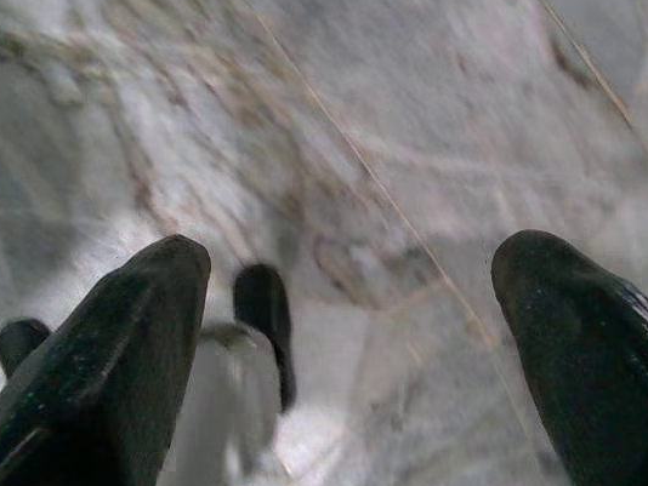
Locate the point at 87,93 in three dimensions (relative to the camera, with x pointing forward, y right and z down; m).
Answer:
(0.646, -0.308, -0.195)

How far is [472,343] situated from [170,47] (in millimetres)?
550

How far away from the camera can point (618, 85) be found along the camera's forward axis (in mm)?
635

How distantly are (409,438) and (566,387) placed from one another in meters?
0.63

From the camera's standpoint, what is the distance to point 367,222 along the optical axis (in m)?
0.64

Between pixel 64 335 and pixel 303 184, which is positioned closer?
pixel 64 335

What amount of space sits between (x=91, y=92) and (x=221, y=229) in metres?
0.25

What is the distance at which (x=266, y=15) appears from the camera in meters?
0.64

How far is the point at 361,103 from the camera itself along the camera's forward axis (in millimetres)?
640

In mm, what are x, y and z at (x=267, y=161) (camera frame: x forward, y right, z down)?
(643, -73, -106)

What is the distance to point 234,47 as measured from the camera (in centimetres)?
64.3

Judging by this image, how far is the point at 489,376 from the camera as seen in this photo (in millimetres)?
644

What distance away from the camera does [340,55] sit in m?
0.64

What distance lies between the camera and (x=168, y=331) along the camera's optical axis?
0.251 ft

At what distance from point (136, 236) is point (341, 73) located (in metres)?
0.34

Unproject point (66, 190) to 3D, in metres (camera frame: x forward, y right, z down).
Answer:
(0.645, -0.333, -0.068)

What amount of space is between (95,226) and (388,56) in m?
0.44

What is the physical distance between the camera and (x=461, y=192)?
639 mm

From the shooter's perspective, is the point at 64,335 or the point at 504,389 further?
the point at 504,389

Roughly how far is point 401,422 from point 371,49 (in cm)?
48.8

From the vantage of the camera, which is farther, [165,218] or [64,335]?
[165,218]
